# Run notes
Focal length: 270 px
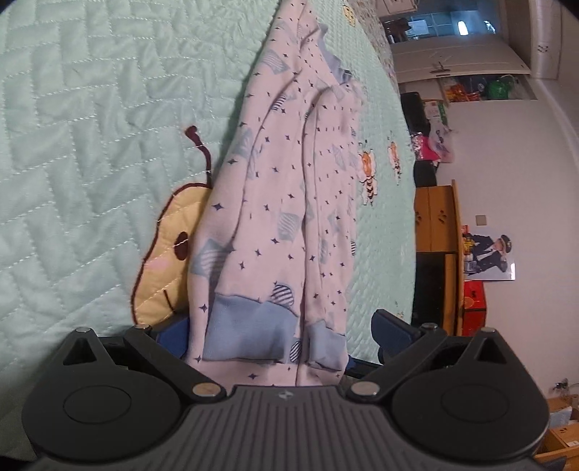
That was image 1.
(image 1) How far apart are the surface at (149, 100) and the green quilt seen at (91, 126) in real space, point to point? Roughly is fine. 0.04 meters
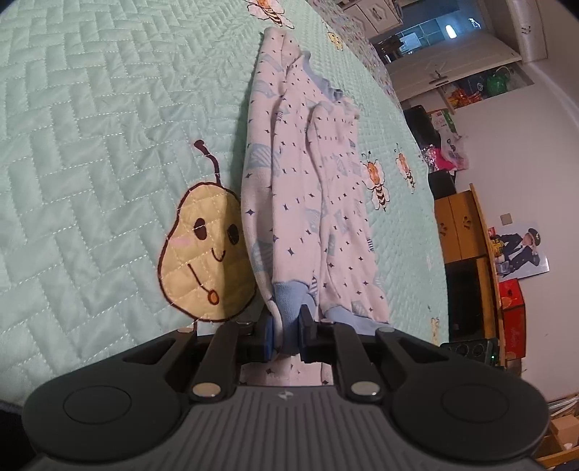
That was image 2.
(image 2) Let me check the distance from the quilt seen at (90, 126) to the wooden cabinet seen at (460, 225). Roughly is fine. 1.64 meters
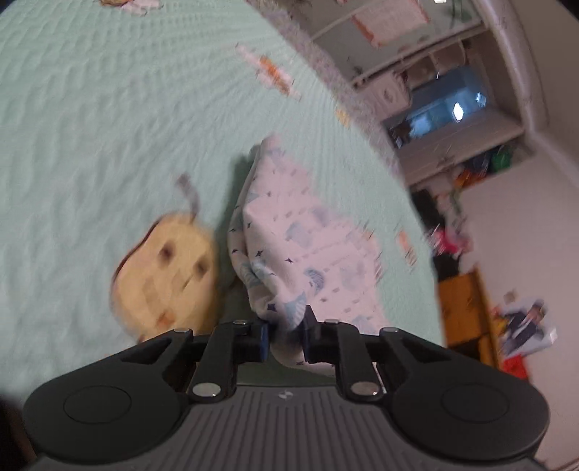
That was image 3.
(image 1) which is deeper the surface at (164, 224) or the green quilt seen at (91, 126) the surface at (164, 224)
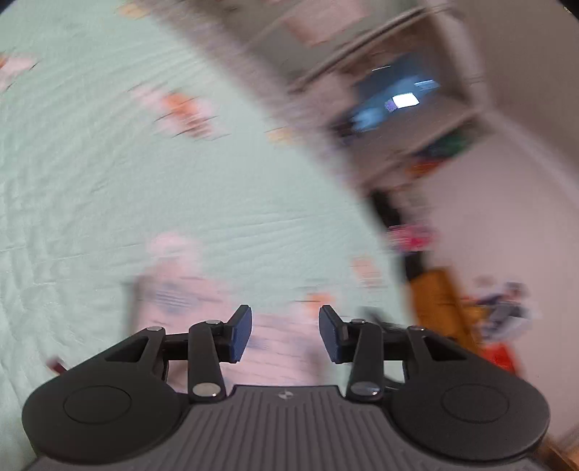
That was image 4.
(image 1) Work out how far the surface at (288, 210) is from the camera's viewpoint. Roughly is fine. 0.20 meters
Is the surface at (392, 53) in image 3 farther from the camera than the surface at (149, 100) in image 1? yes
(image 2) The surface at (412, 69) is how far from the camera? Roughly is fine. 2.31 meters
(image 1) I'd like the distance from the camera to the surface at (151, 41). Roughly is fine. 0.11 meters
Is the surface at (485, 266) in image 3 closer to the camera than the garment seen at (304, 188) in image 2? no
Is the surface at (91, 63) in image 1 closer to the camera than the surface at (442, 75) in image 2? yes
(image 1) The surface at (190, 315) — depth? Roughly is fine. 0.13 meters
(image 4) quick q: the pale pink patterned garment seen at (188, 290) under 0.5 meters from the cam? yes
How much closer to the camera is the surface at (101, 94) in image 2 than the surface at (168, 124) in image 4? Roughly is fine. 0.20 meters
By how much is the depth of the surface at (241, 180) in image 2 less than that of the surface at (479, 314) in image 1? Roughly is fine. 0.86 meters
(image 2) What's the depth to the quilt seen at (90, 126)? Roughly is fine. 0.12 meters
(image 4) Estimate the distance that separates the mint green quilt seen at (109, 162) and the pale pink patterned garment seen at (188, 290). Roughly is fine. 0.15 meters
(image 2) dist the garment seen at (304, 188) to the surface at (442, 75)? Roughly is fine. 2.90 meters
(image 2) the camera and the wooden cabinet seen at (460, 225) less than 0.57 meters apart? no
